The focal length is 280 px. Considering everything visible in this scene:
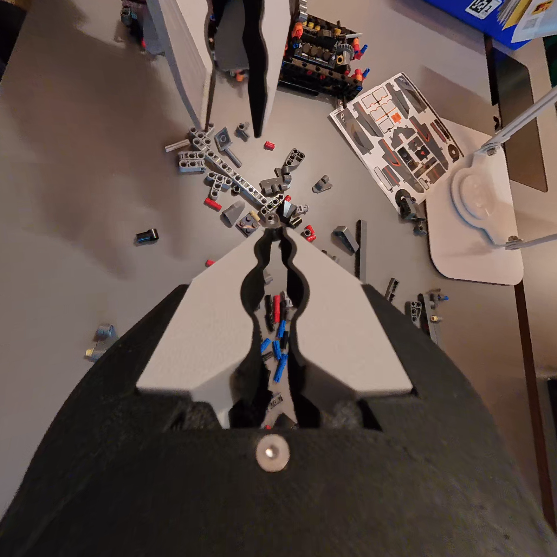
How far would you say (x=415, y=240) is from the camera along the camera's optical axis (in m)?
0.336

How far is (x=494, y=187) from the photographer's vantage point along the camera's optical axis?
395 millimetres

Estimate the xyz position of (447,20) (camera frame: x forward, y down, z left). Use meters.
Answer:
(0.427, -0.419, -0.274)

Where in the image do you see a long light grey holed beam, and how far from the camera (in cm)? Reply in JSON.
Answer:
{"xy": [230, 172], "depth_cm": 25.5}

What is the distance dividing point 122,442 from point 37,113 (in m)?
0.276

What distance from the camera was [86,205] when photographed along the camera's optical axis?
0.713ft

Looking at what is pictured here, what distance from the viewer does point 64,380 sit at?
0.657ft

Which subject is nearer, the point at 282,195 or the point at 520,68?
the point at 282,195

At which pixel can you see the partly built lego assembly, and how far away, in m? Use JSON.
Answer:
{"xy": [322, 62], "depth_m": 0.288}

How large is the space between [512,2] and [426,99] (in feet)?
0.396

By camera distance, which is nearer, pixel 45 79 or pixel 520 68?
pixel 45 79

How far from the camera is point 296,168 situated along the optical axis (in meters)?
0.291

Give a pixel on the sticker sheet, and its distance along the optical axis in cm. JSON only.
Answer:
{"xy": [398, 135], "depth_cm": 34.8}

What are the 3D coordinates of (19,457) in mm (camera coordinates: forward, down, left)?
(188, 111, 164)

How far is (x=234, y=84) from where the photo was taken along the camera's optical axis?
0.277 meters

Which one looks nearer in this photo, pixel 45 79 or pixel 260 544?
pixel 260 544

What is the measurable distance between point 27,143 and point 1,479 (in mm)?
229

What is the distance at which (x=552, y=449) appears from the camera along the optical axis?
0.366 metres

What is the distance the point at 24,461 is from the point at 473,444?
0.252 m

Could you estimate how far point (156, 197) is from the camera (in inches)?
9.31
